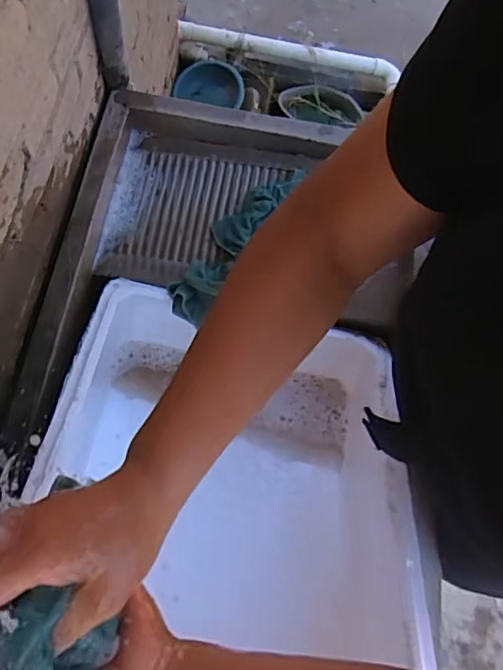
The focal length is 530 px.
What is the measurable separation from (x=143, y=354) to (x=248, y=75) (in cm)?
97.8

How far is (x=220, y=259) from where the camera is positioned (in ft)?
2.48

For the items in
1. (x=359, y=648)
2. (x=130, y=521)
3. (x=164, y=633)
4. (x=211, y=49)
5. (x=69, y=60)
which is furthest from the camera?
(x=211, y=49)

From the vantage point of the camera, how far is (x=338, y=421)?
829mm

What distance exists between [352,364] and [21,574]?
0.55 metres

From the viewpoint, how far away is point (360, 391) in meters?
0.80

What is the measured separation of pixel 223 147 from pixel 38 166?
0.33 m

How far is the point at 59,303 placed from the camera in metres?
0.68

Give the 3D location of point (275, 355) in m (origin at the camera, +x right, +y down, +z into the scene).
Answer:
(0.015, 0.011, 0.380)

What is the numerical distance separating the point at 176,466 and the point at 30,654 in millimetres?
121

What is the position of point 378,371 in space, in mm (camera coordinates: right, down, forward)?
(163, 39, 751)

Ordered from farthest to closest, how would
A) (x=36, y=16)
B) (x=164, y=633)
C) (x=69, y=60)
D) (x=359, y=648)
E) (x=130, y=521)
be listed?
(x=359, y=648), (x=69, y=60), (x=36, y=16), (x=164, y=633), (x=130, y=521)

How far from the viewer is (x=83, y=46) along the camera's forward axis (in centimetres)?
60.8

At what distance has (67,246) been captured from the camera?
69.0 centimetres

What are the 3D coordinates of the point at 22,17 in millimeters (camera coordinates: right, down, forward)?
(-218, -299, 431)

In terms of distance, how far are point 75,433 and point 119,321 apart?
8.87 inches

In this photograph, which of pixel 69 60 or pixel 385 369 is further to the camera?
pixel 385 369

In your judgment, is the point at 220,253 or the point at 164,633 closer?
the point at 164,633

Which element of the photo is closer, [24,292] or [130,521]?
[130,521]

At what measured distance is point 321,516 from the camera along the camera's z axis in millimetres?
801

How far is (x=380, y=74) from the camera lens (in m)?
1.40

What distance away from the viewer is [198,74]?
4.459 feet

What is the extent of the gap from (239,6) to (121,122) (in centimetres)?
99.5
